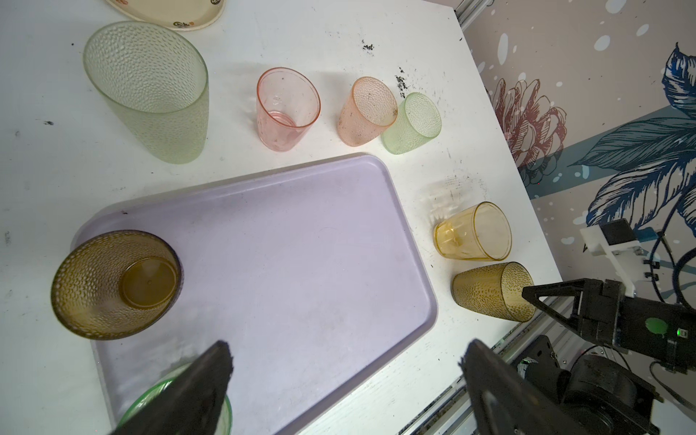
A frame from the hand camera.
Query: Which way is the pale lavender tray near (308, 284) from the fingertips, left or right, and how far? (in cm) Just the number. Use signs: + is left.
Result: 4.9
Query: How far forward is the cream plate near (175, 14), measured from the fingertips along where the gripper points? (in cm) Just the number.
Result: 33.9
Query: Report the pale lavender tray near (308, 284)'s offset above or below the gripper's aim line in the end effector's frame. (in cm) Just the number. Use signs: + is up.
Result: -13.2
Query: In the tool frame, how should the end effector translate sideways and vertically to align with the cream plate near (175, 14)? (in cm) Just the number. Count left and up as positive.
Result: (22.7, 16.2)
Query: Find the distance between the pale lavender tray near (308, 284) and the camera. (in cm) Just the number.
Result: 31.5
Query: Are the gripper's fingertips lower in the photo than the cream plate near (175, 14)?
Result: yes
